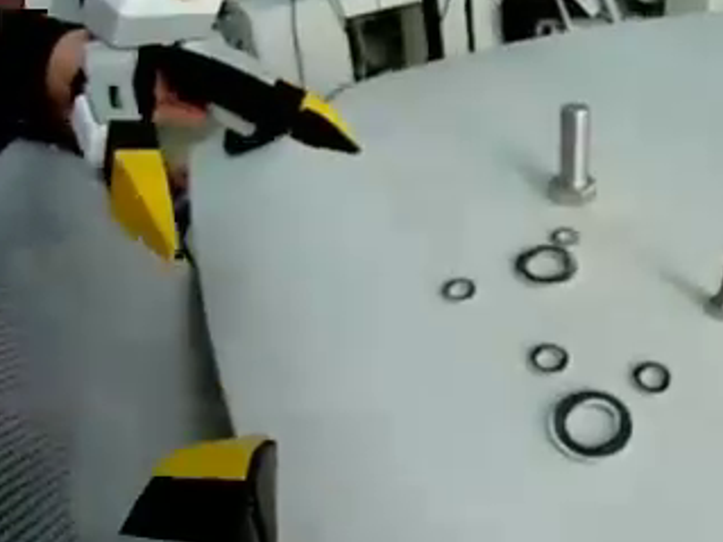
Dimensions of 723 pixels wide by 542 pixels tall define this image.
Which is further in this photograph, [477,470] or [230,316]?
[230,316]

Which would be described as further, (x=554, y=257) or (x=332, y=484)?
(x=554, y=257)

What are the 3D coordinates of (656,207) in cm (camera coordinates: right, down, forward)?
(18.9, -4.1, 26.8)

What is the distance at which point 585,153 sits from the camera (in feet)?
0.91

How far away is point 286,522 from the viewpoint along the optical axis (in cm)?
18.3

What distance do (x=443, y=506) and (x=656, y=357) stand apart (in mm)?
118

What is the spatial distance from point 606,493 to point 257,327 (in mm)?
201

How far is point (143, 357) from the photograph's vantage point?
29.0cm

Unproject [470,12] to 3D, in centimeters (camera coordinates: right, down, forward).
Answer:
(43.5, -118.8, 195.2)

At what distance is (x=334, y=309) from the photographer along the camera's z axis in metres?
0.27

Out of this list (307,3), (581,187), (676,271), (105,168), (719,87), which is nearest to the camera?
(105,168)

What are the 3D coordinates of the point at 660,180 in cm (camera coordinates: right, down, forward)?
(21.0, -6.5, 29.0)

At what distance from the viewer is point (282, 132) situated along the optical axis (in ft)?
0.91

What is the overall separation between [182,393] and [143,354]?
0.05 m

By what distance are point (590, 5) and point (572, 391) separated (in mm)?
2330

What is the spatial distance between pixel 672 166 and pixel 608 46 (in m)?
0.37

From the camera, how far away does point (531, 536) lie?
0.491 feet

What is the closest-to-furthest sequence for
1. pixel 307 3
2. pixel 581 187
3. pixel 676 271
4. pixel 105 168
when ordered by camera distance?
pixel 105 168 → pixel 676 271 → pixel 581 187 → pixel 307 3

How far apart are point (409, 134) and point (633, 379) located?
308 millimetres

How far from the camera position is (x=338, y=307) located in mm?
272

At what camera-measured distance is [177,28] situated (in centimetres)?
21.9

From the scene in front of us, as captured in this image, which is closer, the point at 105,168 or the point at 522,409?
the point at 105,168

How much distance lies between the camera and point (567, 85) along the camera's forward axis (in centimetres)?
45.7
